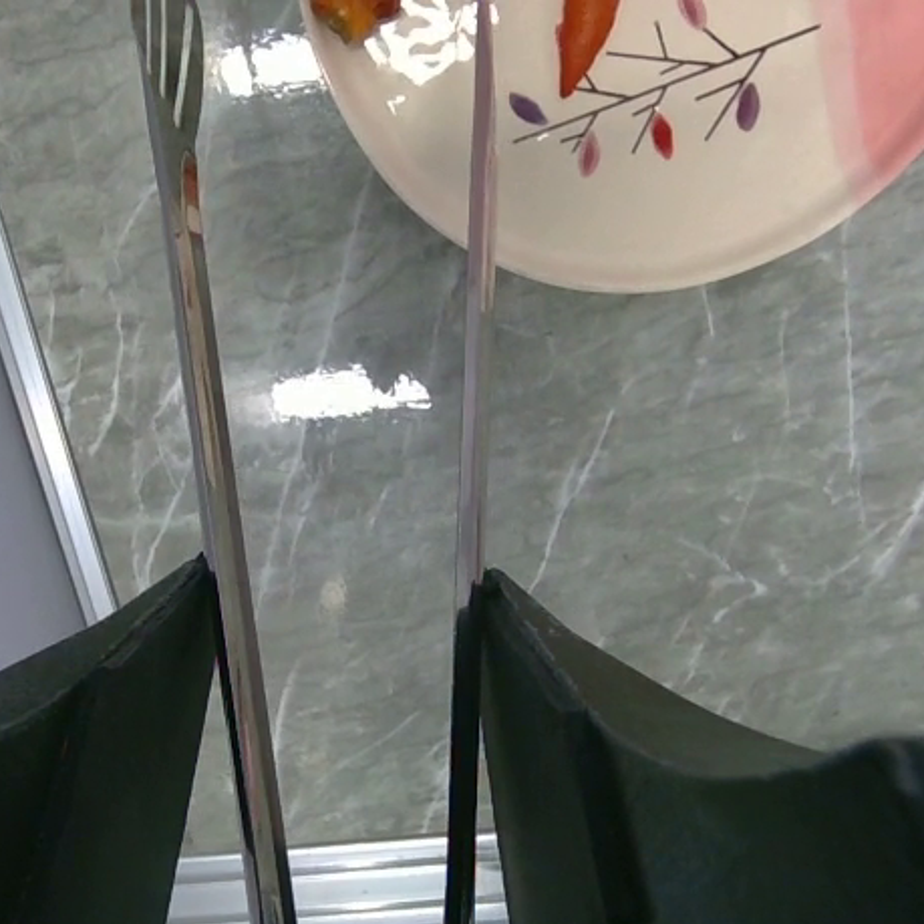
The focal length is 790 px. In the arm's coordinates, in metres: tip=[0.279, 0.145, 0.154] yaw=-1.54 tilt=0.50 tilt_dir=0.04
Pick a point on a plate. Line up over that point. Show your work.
Plate: pixel (731, 129)
Going straight down, the gripper lands at: (369, 386)
Offset right in the picture: about 0.113 m
Offset up in the picture: about 0.086 m
Picture right, in the arm's axes = (cos(yaw), sin(yaw)) = (cos(-1.54), sin(-1.54)) = (0.031, -1.000)
Picture up, in the arm's axes = (-sin(yaw), cos(yaw)) = (1.000, 0.031)
Move = offset right * picture right + offset up * picture up = 0.113 * (0.031, -1.000) + 0.086 * (1.000, 0.031) = (0.090, -0.110) m
Goal = tip + move = (0.279, 0.145) + (0.090, -0.110) = (0.369, 0.035) m
Distance to move = sqrt(0.090^2 + (-0.110)^2) = 0.142 m
Lined up already (within 0.02 m)? 0.142 >= 0.02, so no
